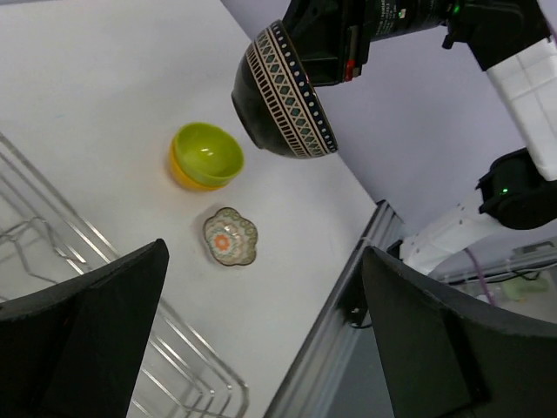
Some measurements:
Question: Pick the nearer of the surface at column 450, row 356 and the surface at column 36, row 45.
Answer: The surface at column 450, row 356.

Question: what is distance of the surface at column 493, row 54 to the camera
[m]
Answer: Approx. 0.325 m.

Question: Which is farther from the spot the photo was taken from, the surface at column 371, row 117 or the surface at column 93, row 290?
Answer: The surface at column 371, row 117.

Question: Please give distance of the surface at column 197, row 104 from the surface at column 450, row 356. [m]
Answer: Approx. 0.651 m.

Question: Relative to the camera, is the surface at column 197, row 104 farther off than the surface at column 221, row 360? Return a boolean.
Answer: True

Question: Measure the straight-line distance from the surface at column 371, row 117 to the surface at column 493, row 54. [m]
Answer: Approx. 0.517 m.

